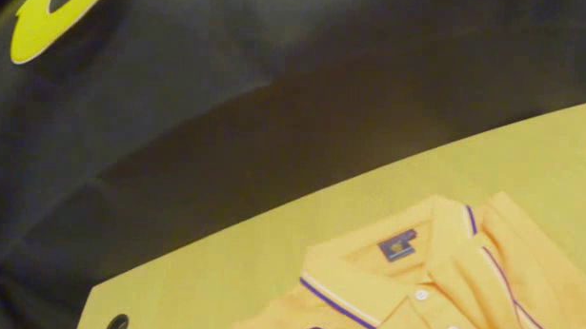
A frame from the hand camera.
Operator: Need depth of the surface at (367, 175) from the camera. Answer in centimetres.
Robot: The depth is 43.0 cm.
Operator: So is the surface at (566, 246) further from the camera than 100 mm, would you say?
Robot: Yes
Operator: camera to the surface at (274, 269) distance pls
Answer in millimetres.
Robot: I'd estimate 310 mm.
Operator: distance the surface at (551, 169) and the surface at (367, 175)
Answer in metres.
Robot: It's about 0.254 m.
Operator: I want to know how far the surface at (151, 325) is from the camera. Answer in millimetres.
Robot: I'd estimate 299 mm.
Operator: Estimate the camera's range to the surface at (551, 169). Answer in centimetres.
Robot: That's 26.7 cm.
